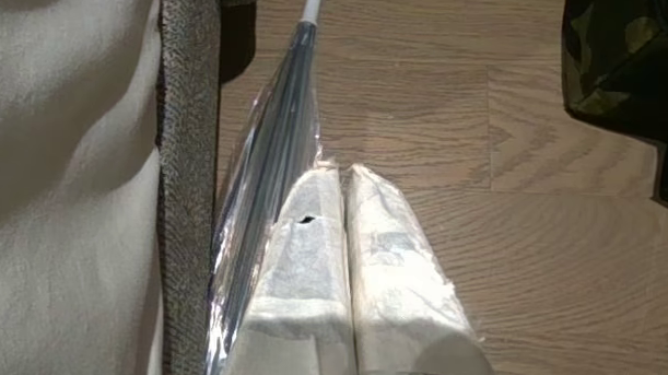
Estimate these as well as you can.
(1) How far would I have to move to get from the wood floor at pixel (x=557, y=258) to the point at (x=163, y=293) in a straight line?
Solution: about 457 mm
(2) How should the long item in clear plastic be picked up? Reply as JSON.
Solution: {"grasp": "close gently around the narrow part", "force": "light", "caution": "the plastic may slip or tear"}
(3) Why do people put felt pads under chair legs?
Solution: The pads keep the legs from scratching the floor and make moving the chair quieter.
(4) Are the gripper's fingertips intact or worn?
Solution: Their pale covering looks worn, with a small hole in the left one.
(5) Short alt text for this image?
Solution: Taped gripper near a plastic-wrapped item on a wood floor
